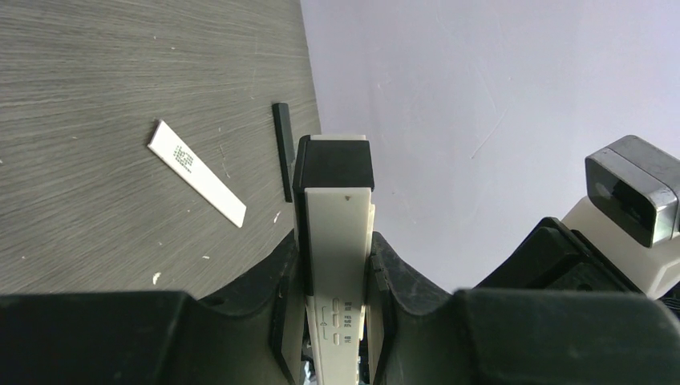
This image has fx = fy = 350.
In this image, the depth of the spot at pixel 485,117 is roughly 27.4 in.
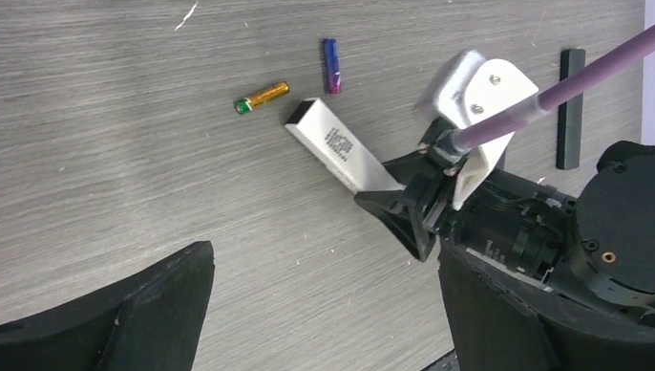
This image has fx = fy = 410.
In this image, the depth of the spot at pixel 166,117 is roughly 11.1 in.
